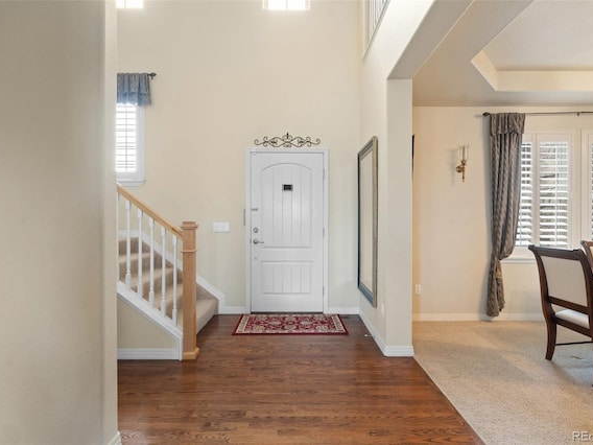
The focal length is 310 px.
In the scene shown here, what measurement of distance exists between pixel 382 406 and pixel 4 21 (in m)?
2.66

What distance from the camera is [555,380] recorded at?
2389 millimetres

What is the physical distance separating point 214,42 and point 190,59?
39cm

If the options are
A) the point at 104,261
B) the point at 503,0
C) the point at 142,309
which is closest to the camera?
the point at 104,261

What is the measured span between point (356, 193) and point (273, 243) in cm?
131

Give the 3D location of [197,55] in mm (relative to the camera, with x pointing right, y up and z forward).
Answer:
(-1298, 2202, 4183)

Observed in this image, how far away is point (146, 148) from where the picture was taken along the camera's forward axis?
4.23 meters

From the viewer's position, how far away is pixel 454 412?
6.59 feet

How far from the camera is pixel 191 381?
2449 mm

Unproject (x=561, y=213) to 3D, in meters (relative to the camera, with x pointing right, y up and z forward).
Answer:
(3.32, 0.11, 3.82)

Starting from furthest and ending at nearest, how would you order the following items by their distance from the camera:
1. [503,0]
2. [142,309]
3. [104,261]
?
[142,309] → [503,0] → [104,261]

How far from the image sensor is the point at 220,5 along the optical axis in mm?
4149

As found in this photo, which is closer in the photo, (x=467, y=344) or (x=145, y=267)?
(x=467, y=344)

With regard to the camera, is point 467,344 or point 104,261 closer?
point 104,261

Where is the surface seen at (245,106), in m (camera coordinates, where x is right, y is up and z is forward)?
(-0.67, 1.55, 4.20)

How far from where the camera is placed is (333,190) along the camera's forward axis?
166 inches

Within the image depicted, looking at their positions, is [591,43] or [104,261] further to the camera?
[591,43]

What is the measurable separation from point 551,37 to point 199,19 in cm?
400

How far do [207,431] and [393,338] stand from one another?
1.72 meters

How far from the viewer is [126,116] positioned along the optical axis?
4.24m

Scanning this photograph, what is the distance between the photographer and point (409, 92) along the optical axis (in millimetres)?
2801

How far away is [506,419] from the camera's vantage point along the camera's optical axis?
1944 mm

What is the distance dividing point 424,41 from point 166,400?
307cm
